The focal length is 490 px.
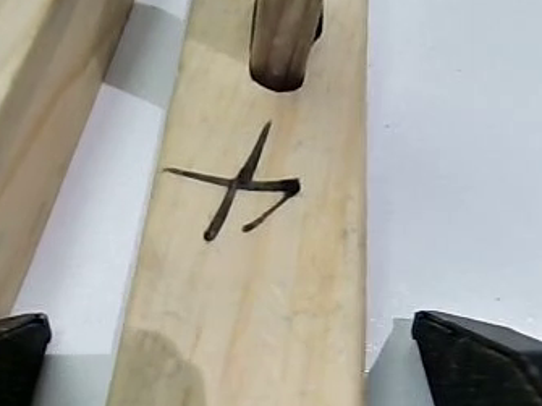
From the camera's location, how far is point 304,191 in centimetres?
9.7

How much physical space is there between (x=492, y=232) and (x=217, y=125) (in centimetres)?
7.0

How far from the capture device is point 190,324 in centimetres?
7.9

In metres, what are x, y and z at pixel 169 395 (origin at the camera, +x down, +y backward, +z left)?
(0.030, -0.072, 0.016)

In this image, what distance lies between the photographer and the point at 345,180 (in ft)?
0.33

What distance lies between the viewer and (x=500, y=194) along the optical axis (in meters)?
0.13

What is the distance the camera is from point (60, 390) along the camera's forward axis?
0.09 metres

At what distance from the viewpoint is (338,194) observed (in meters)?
0.10

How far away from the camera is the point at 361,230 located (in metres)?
0.09

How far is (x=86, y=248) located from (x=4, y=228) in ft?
0.06

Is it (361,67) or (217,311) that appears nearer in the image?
(217,311)

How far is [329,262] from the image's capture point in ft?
0.29

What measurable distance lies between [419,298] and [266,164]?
0.154 ft

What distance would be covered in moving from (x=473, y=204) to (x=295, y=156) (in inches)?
2.08

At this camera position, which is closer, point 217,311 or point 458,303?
point 217,311

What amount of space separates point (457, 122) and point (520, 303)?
52 millimetres

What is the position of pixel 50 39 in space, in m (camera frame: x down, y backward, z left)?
(-0.036, -0.116, 0.050)

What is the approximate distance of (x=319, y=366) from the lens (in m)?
0.08

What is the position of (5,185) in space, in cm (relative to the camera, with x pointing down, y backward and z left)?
(-0.4, -9.9, 5.5)

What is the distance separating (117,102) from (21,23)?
33 mm
